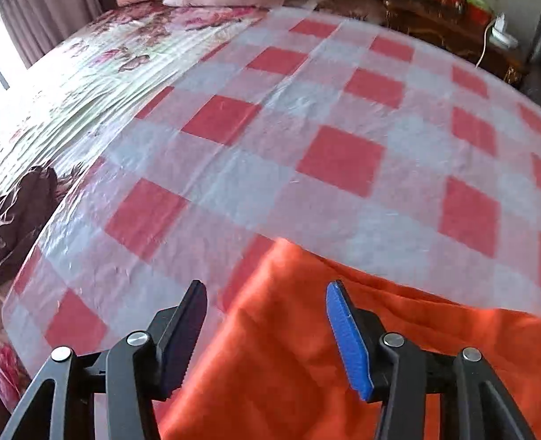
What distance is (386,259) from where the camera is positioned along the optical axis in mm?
162

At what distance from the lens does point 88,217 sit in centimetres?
19.7

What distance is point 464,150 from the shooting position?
0.651ft

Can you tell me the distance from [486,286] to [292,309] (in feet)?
0.464

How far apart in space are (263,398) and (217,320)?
0.181ft

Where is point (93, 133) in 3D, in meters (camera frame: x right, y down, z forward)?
(-0.442, -0.215, 0.557)

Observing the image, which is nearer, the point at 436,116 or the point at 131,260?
the point at 131,260

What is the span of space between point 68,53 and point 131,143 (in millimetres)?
1410

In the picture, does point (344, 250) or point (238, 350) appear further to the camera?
point (344, 250)

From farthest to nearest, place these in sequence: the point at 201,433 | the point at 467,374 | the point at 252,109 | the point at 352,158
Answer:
1. the point at 252,109
2. the point at 352,158
3. the point at 201,433
4. the point at 467,374

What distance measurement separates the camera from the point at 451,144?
0.202 meters

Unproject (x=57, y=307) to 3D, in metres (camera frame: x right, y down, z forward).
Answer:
(-0.171, 0.071, 0.163)

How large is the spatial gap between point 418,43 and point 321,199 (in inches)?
12.43

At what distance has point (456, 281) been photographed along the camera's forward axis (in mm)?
150

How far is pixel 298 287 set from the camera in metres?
0.137

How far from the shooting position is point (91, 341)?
150 mm

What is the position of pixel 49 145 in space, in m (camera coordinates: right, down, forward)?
(-0.621, -0.208, 0.564)

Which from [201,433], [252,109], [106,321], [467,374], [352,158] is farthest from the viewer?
[252,109]

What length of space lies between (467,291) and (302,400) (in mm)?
127

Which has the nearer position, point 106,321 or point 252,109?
point 106,321

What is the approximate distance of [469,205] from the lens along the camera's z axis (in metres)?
0.174

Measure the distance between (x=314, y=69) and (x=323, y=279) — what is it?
228 mm

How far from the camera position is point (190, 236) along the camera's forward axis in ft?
0.593
